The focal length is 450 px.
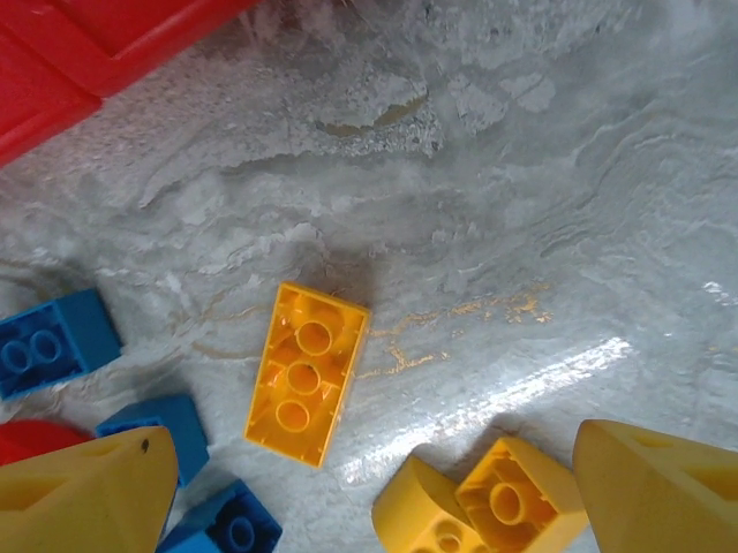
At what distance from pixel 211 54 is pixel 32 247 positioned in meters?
0.118

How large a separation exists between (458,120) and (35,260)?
189 mm

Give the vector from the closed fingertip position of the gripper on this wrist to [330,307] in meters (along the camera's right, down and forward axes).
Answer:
(-0.014, -0.025, 0.058)

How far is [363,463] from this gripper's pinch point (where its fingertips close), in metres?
0.101

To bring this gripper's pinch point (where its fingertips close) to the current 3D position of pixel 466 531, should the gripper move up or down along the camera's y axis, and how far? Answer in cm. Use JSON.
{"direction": "down", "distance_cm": 5.6}

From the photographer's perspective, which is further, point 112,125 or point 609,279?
point 112,125

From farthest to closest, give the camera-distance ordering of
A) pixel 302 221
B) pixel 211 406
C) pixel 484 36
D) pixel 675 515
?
pixel 211 406 > pixel 302 221 > pixel 484 36 > pixel 675 515

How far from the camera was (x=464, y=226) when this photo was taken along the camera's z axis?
15.6 centimetres

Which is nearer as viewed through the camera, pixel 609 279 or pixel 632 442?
pixel 632 442

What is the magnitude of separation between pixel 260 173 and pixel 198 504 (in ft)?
0.509

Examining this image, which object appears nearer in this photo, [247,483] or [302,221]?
[302,221]

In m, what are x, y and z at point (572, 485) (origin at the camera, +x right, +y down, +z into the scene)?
(0.071, 0.073, 0.157)

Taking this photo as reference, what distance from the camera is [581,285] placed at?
0.153 metres

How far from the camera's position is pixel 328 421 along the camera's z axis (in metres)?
0.163

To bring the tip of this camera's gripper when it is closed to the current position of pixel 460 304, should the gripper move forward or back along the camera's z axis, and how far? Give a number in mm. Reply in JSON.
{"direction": "forward", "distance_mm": 69}

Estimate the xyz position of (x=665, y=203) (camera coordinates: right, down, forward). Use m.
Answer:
(0.094, -0.024, 0.142)

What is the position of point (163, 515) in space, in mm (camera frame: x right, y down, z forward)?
(-41, 47, 89)

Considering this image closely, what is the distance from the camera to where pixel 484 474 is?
0.548 feet

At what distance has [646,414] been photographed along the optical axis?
15.8 centimetres

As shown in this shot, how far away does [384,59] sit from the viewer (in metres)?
0.149

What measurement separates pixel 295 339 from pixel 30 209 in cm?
13.4

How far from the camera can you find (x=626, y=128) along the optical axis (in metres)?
0.140

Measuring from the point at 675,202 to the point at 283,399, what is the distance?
0.147m

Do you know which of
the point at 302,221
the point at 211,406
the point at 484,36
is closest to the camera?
the point at 484,36

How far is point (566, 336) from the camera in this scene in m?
0.158

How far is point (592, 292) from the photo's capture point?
0.501ft

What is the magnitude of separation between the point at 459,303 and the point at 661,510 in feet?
0.326
